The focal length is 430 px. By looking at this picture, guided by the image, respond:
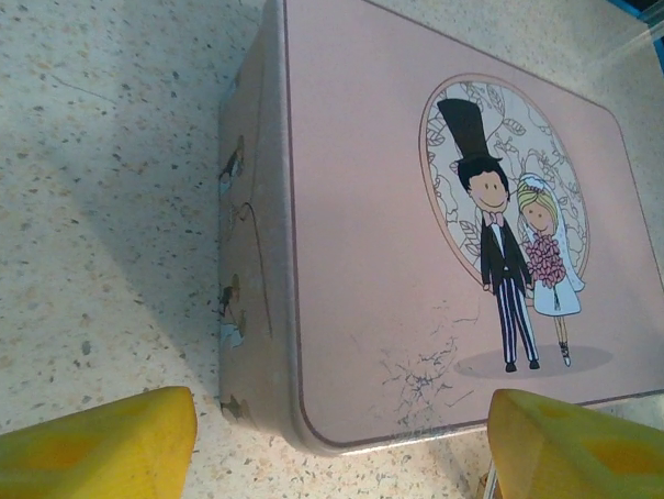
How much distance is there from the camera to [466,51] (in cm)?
21.1

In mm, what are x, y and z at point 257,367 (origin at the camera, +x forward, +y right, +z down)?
(151, -26, 42)

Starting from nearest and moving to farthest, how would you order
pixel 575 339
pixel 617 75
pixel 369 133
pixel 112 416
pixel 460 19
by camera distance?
1. pixel 112 416
2. pixel 369 133
3. pixel 575 339
4. pixel 460 19
5. pixel 617 75

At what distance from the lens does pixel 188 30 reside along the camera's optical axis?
235 mm

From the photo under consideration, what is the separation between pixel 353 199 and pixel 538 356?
10.4 cm

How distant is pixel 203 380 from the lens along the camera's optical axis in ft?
0.625

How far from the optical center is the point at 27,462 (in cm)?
6.3

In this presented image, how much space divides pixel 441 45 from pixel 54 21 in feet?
0.599

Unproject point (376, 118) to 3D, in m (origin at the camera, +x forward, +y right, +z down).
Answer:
(0.168, 0.018, -0.052)

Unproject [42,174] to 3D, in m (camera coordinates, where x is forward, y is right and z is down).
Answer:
(0.180, -0.123, -0.032)

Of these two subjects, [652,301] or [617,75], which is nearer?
[652,301]

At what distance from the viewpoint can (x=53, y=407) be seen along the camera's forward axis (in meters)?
0.161

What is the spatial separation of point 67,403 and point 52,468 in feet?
0.397

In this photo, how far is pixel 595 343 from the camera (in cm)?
20.0

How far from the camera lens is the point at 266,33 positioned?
169 millimetres

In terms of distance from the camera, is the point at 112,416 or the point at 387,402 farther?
the point at 387,402

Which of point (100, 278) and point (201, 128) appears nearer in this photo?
point (100, 278)

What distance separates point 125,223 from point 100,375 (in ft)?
0.216

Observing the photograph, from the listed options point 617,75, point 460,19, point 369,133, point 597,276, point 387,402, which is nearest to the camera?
point 387,402

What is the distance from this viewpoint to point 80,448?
7.0cm

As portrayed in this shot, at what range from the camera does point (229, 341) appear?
0.183 m

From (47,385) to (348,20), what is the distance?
0.186m

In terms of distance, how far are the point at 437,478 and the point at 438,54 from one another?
0.731 ft
